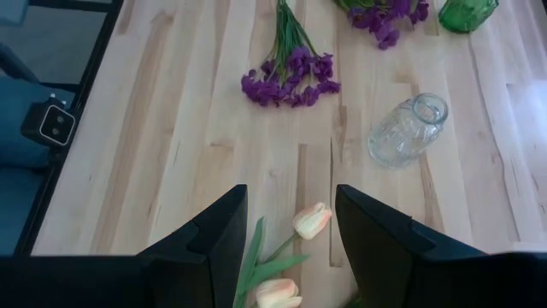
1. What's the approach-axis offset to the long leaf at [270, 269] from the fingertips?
~151 mm
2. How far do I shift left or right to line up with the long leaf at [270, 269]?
13 mm left
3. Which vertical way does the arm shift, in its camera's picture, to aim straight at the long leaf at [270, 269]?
down
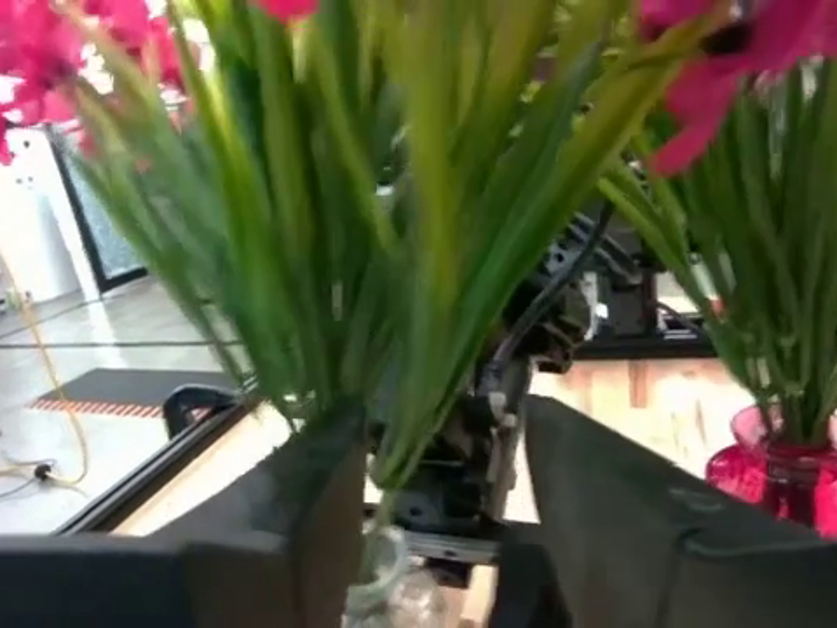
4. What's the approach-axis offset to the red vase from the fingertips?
~48 mm
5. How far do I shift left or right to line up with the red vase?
116 mm right
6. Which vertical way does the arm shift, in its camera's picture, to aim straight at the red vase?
down
